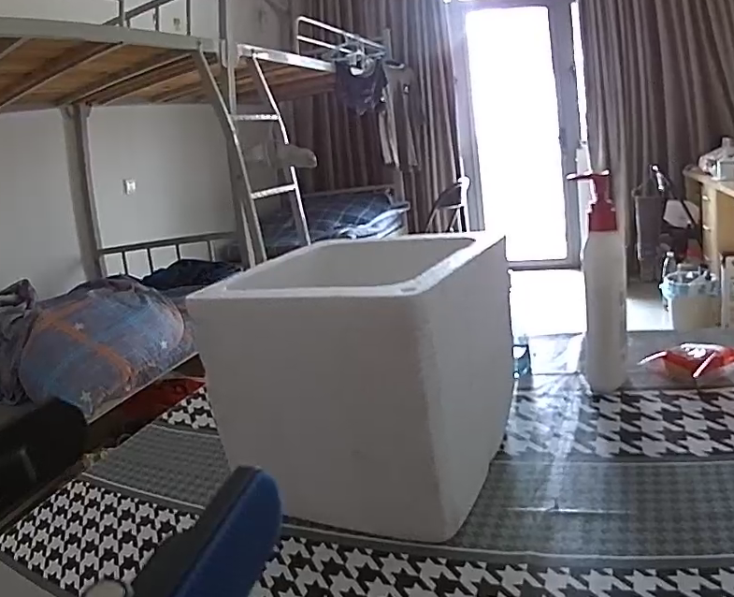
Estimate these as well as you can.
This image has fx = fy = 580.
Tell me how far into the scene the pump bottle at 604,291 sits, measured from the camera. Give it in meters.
0.462
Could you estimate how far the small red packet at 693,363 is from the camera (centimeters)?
45.9
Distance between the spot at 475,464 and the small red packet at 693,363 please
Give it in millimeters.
248
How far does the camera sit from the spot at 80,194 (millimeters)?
2563
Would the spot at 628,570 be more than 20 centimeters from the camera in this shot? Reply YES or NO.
YES
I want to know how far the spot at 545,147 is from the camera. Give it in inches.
149.4
